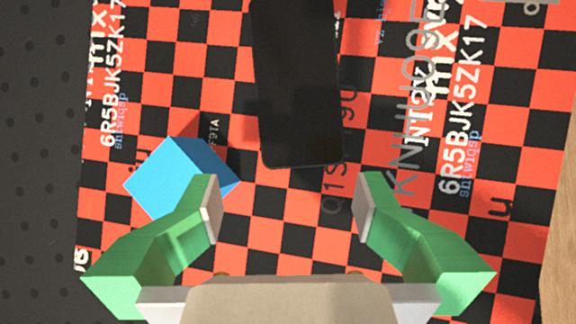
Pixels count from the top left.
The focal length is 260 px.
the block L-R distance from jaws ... Left 79 mm.
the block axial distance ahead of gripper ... 52 mm.
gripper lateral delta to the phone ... Right 9 mm.
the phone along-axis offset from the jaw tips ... 116 mm.
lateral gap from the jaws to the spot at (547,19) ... Right 190 mm.
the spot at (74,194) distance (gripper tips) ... 250 mm.
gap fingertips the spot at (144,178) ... 121 mm.
